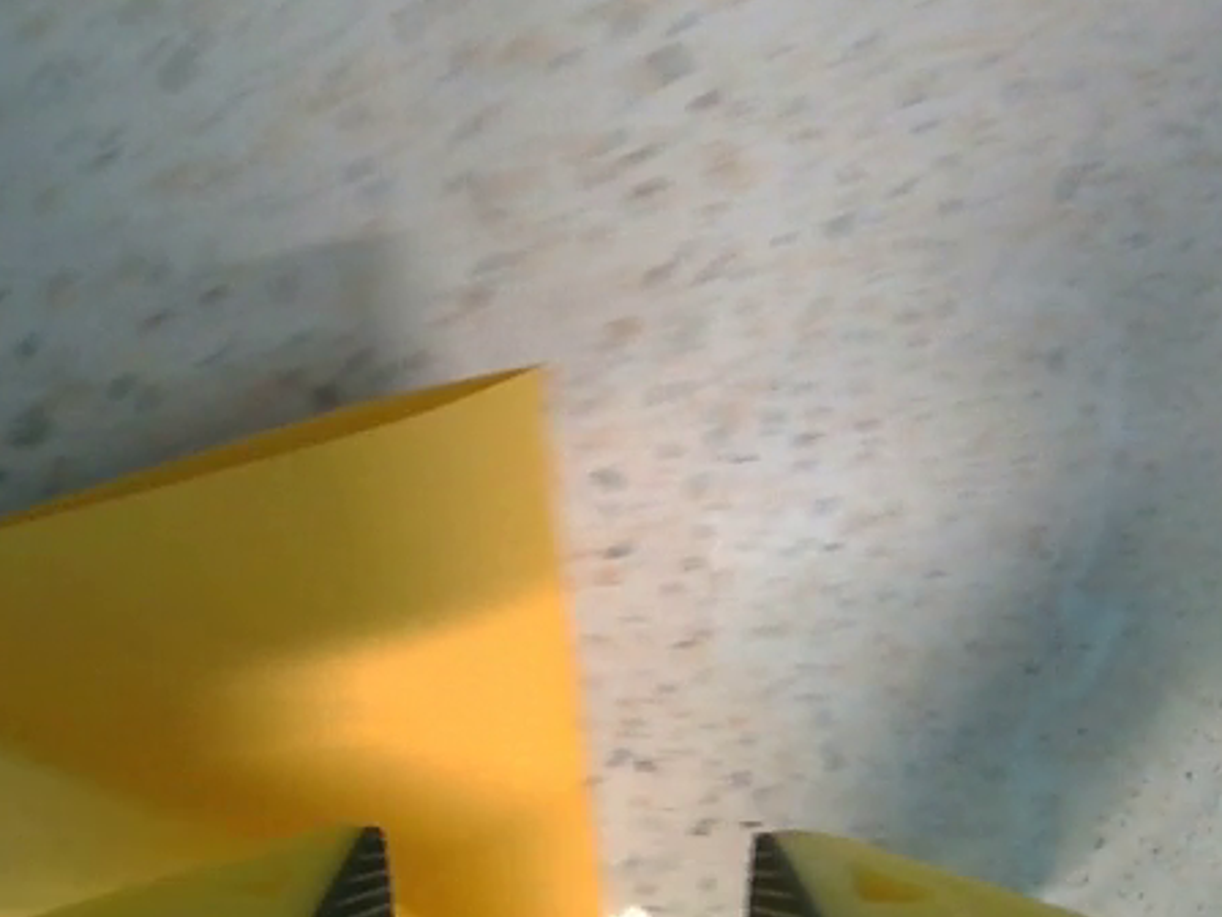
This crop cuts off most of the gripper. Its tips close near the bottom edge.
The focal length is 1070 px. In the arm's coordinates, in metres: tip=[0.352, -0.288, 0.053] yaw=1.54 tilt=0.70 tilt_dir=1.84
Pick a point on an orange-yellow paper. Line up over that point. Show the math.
Orange-yellow paper: at (290, 631)
Spot straight below the gripper: (367, 719)
Gap right in the image ≈ -0.009 m
Gap up in the image ≈ 0.014 m
Image right, in the arm's axes = (cos(yaw), sin(yaw)) = (cos(1.54), sin(1.54)) = (0.031, 1.000)
Image up, in the arm's axes = (-sin(yaw), cos(yaw)) = (-1.000, 0.031)
Move = gap right × image right + gap up × image up = -0.009 × (0.031, 1.000) + 0.014 × (-1.000, 0.031) = (-0.014, -0.009) m
Target = tip + move = (0.352, -0.288) + (-0.014, -0.009) = (0.338, -0.297) m
Distance to move = √((-0.014)² + (-0.009)²) = 0.017 m
Lined up already (within 0.02 m)? 0.017 < 0.02, so yes
